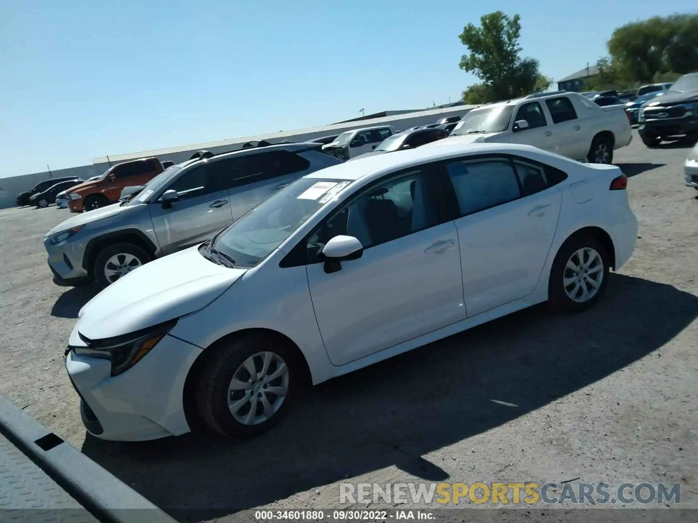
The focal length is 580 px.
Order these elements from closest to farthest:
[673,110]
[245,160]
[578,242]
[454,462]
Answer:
[454,462] → [578,242] → [245,160] → [673,110]

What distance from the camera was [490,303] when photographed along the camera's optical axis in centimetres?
457

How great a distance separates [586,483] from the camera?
9.69 ft

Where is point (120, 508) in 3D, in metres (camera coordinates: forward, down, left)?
(2.64, 1.13, 1.04)

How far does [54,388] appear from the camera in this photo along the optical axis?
521 cm

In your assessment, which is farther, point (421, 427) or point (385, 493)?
point (421, 427)

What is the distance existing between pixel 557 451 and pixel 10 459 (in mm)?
2929

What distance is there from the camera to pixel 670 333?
452 centimetres

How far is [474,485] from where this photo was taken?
305 cm

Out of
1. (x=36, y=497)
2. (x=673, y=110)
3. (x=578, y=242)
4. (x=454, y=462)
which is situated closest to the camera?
(x=36, y=497)

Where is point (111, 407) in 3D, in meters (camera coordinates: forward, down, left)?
(3.52, 0.88, 1.44)

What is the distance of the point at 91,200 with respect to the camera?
835 inches

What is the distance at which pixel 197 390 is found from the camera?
359cm

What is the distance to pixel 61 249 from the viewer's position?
7.98m

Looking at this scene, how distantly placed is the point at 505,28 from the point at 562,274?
78.8 meters

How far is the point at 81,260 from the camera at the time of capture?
793 centimetres

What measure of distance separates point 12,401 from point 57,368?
70cm

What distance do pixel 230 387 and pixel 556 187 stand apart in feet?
10.4

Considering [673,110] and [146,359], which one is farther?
[673,110]

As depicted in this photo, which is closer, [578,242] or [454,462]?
[454,462]

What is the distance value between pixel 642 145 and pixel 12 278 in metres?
17.7

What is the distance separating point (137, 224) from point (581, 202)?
581 centimetres

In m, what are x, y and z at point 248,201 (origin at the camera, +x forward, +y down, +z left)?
(8.54, -0.88, 1.47)
